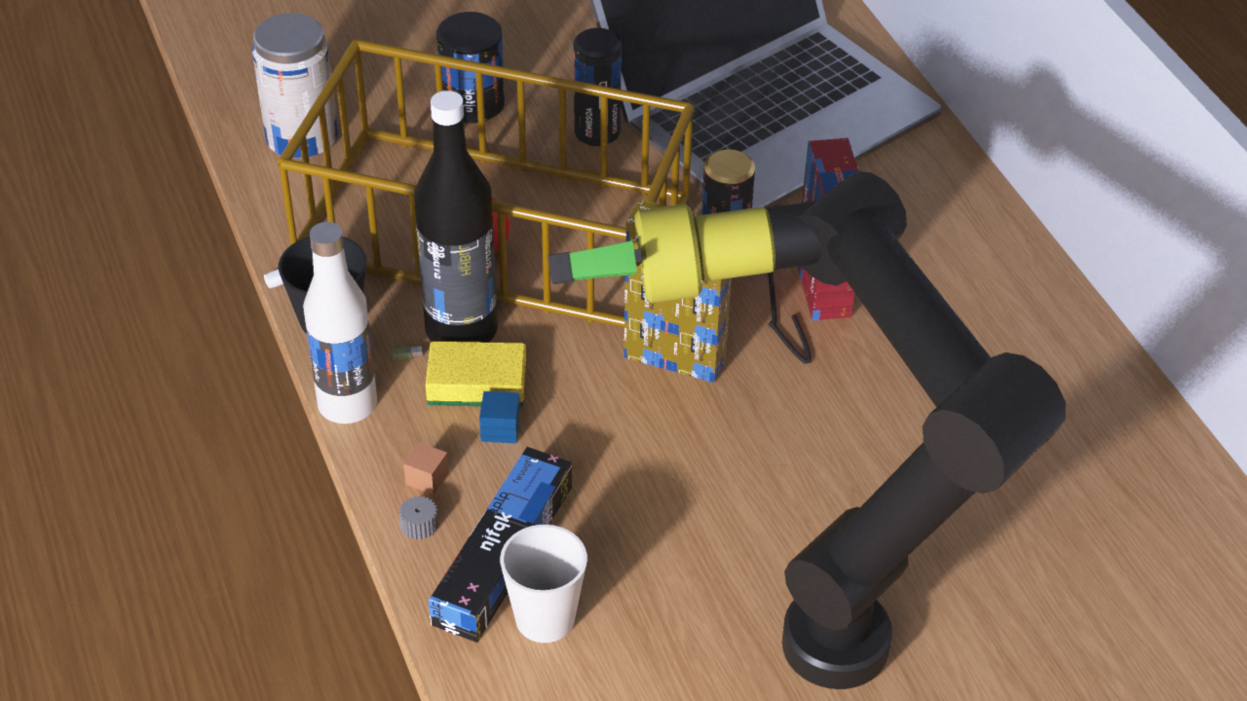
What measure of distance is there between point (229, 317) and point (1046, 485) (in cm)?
169.9

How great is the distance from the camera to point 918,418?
2045mm

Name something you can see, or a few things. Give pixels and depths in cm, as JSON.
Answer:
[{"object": "can", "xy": [475, 47], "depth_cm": 227.9}, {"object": "jar", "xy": [292, 79], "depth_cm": 222.1}]

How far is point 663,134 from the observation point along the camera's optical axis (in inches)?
91.66

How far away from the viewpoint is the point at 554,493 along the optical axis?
75.92 inches

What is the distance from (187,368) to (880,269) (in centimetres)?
177.3

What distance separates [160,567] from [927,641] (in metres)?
1.451

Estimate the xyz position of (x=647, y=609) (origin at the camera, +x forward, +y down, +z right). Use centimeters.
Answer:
(187.6, 23.9, 2.2)

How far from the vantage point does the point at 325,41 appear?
7.372 ft

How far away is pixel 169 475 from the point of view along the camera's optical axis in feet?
10.080

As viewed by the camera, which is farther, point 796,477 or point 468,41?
point 468,41

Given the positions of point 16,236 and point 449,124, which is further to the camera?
point 16,236

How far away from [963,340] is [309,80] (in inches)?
36.91

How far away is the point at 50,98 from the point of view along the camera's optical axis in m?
3.689

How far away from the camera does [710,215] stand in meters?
1.828

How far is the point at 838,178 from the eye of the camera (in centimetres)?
203.6

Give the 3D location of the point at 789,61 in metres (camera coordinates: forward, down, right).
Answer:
(2.423, -0.344, 0.198)

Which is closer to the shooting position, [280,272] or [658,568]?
[658,568]
